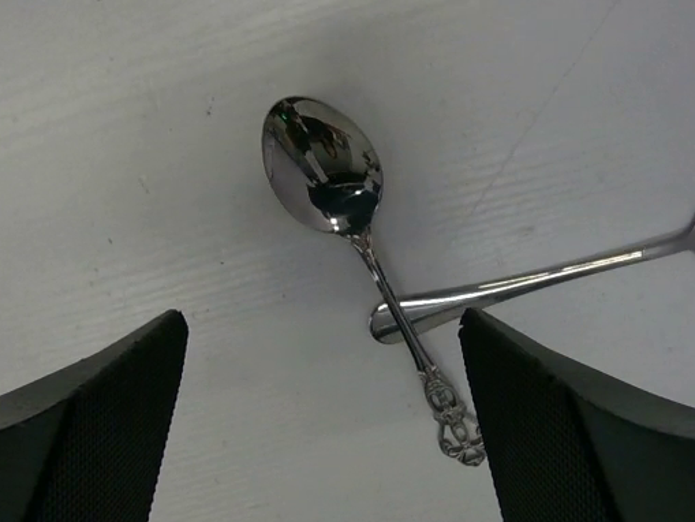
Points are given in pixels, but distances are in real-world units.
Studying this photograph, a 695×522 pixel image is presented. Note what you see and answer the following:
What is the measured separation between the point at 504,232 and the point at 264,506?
0.154 m

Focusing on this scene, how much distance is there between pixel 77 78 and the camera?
16.8 cm

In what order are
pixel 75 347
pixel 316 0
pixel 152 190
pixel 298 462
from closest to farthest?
pixel 316 0, pixel 152 190, pixel 75 347, pixel 298 462

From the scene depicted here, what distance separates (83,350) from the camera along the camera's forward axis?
8.04 inches

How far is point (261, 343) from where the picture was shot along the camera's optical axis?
0.205m

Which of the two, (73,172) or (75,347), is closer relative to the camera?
(73,172)

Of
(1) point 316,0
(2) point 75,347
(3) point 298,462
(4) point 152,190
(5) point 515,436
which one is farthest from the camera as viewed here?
(3) point 298,462

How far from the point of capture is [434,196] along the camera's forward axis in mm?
185

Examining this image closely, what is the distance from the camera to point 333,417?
8.56 inches

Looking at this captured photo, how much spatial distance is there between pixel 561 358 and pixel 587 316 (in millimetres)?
105

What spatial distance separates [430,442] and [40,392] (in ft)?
0.550

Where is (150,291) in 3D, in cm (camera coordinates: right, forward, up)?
(-7.3, 19.6, -1.1)

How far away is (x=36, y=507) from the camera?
0.074 meters

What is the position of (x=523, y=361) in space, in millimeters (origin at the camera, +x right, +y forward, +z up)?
(34, 107, -20)

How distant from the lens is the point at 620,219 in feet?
0.621

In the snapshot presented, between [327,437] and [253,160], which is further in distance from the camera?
[327,437]

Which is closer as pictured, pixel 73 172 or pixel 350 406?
pixel 73 172

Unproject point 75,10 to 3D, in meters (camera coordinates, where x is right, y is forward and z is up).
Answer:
(-0.084, 0.160, 0.078)

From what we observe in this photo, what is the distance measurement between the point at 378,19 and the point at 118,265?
0.405 feet

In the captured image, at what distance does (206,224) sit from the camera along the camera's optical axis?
0.613 feet

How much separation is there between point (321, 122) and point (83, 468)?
0.103m

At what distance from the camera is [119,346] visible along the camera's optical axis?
11.5cm

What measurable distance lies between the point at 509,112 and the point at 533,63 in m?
0.016
